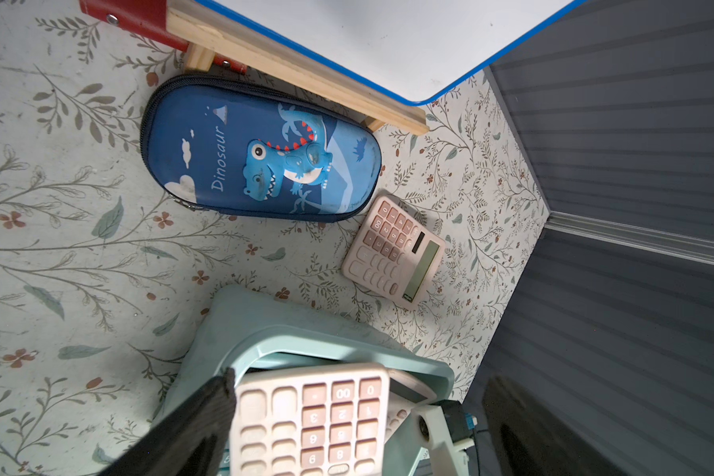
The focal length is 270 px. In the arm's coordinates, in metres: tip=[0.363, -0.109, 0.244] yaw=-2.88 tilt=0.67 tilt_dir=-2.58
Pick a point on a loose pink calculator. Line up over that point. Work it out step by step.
Loose pink calculator: at (393, 252)
Spot straight below the gripper: (220, 236)
Error right in the image ~ 0.220 m
Error up in the image ~ -0.055 m
Image right, in the arm's axes = (cos(yaw), sin(yaw)) = (cos(-2.88), sin(-2.88)) = (-0.966, -0.259)
Image up, in the arm's axes = (-sin(yaw), cos(yaw)) = (0.259, -0.966)
Move = error right * image right + error up * image up = 0.220 * (-0.966, -0.259) + (-0.055) * (0.259, -0.966) = (-0.227, -0.004) m
Target = tip + move = (0.363, -0.109) + (-0.227, -0.004) = (0.136, -0.113) m
Distance to move = sqrt((-0.227)**2 + (-0.004)**2) = 0.227 m
Lined up before moving (within 0.02 m)? 0.227 >= 0.02, so no
